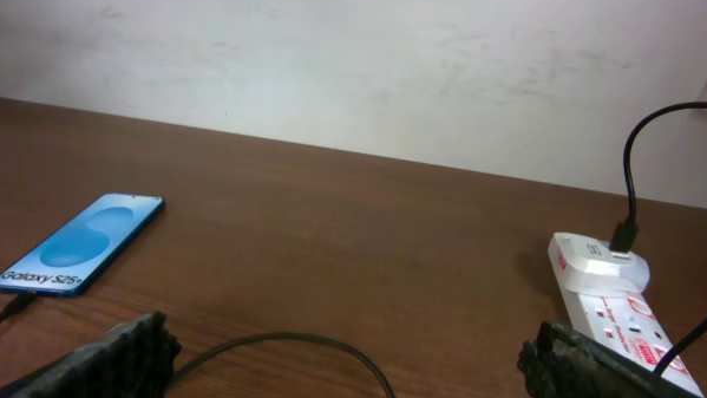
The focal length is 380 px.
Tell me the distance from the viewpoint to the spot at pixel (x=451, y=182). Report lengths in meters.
0.573
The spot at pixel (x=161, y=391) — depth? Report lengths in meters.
0.091
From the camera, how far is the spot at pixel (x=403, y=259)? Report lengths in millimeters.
403
